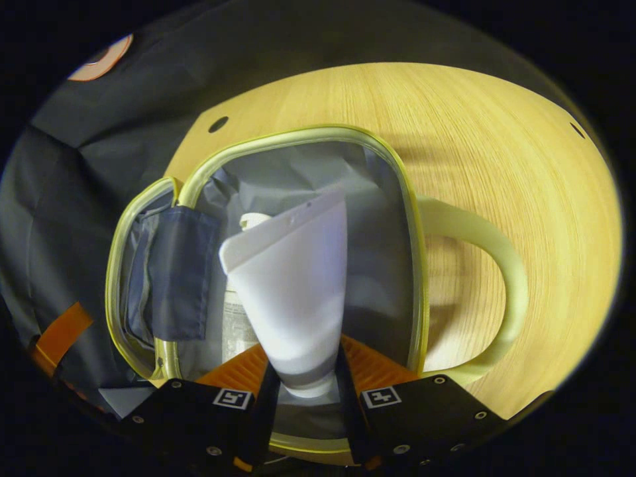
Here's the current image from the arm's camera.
Of the pair the surface at (311, 332) and the surface at (162, 187), the one farther out is the surface at (162, 187).
Of the pair the surface at (246, 159) and the surface at (431, 238), the one farther out is the surface at (246, 159).
Of the pair the surface at (368, 101) and the surface at (291, 285), the one farther out is the surface at (368, 101).
From where the picture was taken, the surface at (307, 133) is about 6.1 inches away.
The Euclidean distance from the surface at (291, 285) to the surface at (431, 238) measures 5.4 inches.
